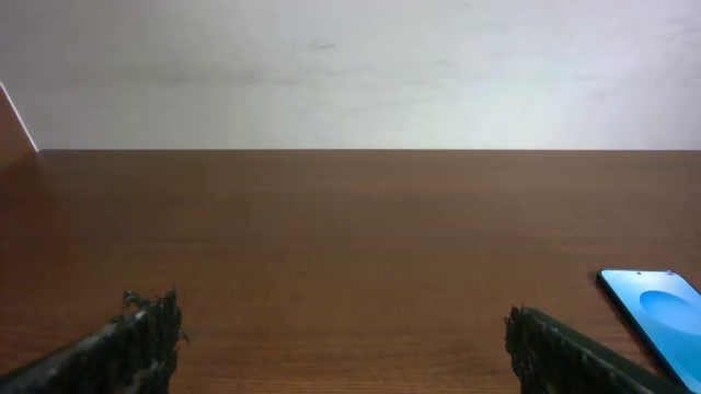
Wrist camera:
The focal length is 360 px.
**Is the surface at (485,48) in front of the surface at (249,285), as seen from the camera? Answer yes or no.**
No.

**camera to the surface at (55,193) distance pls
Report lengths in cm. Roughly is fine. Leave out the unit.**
50

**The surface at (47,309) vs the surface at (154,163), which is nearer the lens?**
surface at (47,309)

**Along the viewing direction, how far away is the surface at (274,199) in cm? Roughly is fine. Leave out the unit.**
48

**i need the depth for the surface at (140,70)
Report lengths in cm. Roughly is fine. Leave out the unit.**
56

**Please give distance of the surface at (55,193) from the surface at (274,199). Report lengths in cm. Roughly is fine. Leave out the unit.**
31

